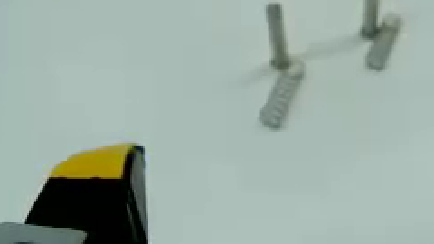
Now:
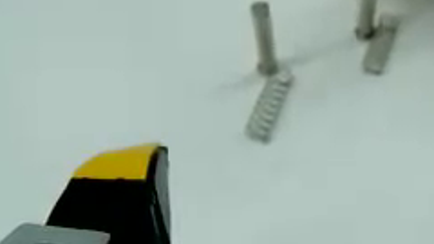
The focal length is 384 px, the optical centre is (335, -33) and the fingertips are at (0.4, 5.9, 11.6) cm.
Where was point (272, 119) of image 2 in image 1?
[284, 109]
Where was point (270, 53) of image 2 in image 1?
[282, 49]
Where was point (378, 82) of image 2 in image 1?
[383, 76]
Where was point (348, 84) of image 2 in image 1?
[355, 77]
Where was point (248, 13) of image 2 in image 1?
[263, 14]
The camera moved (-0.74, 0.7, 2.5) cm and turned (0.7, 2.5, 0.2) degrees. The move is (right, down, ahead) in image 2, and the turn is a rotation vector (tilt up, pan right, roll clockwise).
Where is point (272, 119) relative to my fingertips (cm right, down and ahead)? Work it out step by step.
Match in image 1: (284, 109)
Lens distortion: too large to triangulate
Depth by eye ≈ 22.6 cm
Right of the camera ≈ -4.0 cm
Down from the camera ≈ 9.6 cm
From the fingertips = (right, down, depth) − fingertips = (-4.0, 9.6, 22.6) − (0.4, 5.9, 11.6) = (-4.4, 3.7, 11.0) cm
Would closing now pinch that exact spot? no
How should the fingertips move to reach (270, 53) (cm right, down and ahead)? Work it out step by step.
Match in image 1: (282, 49)
Lens distortion: small
Without the rotation = (282, 49) rotated by (-0.7, -2.5, -0.2) degrees = (265, 55)
Shift in x = 265 − 270 = -5 px, too small to triangulate
Depth by eye ≈ 25.3 cm
Right of the camera ≈ -4.4 cm
Down from the camera ≈ 5.8 cm
From the fingertips = (right, down, depth) − fingertips = (-4.4, 5.8, 25.3) − (0.4, 5.9, 11.6) = (-4.8, -0.1, 13.7) cm
Would closing now pinch that exact spot? no
